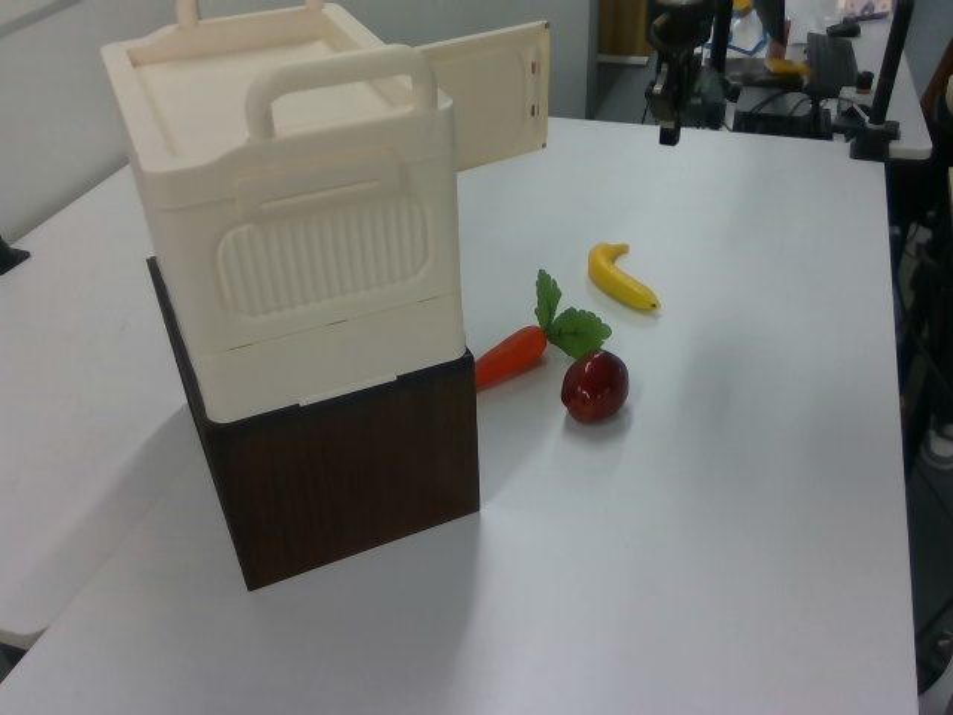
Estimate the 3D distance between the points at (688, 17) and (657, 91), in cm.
8.4
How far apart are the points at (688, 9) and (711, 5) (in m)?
0.028
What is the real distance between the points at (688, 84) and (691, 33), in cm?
8.1
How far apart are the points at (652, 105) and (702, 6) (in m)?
0.117
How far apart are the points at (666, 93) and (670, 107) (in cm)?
3.2
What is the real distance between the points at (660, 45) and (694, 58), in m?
0.061
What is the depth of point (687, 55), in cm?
106.3
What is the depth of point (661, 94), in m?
1.034
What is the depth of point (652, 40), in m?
1.031
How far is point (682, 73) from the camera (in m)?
1.051
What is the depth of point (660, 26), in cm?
101.4
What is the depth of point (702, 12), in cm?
99.9
